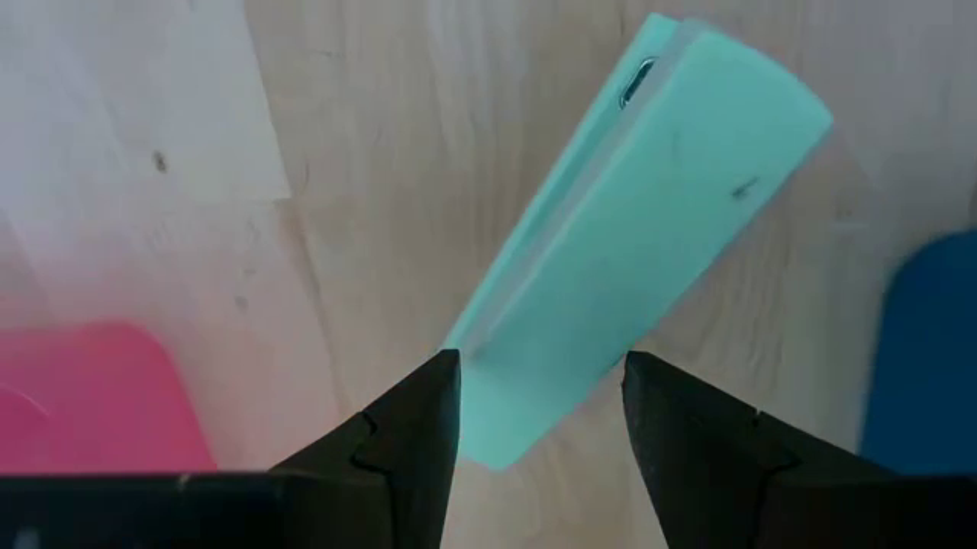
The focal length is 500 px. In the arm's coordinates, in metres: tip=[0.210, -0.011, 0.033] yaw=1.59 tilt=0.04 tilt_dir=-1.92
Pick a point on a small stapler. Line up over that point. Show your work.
Small stapler: at (634, 244)
Spot straight below the gripper: (538, 366)
Offset right in the picture ≈ 0.017 m
Offset up in the picture ≈ 0.031 m
Picture right, in the arm's axes = (cos(yaw), sin(yaw)) = (cos(1.59), sin(1.59)) = (-0.019, 1.000)
Picture up, in the arm's axes = (-sin(yaw), cos(yaw)) = (-1.000, -0.019)
Move = offset right × picture right + offset up × picture up = 0.017 × (-0.019, 1.000) + 0.031 × (-1.000, -0.019) = (-0.031, 0.016) m
Target = tip + move = (0.210, -0.011) + (-0.031, 0.016) = (0.179, 0.005) m
Length of the move = √((-0.031)² + 0.016²) = 0.035 m
Lined up before moving (within 0.02 m)? 0.035 ≥ 0.02, so no
